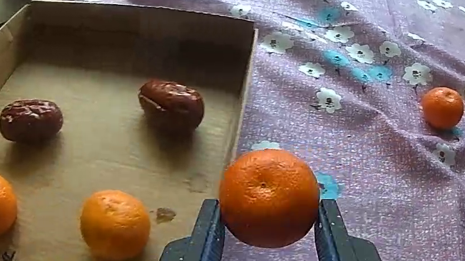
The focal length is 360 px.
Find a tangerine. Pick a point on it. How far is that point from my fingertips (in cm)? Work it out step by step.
Where the fingertips would meet: at (269, 209), depth ≈ 13.1 cm
Tangerine: at (268, 189), depth ≈ 11.0 cm
Forward = object depth − fingertip depth = 11.0 − 13.1 = -2.1 cm
Right of the fingertips ≈ 0.0 cm
Down from the fingertips ≈ -1.2 cm
Distance = √(forward² + right² + down²) = √((-2.1)² + 0.0² + (-1.2)²) = 2.4 cm
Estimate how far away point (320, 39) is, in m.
0.325
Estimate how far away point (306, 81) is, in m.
0.278
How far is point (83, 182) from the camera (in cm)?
19.0
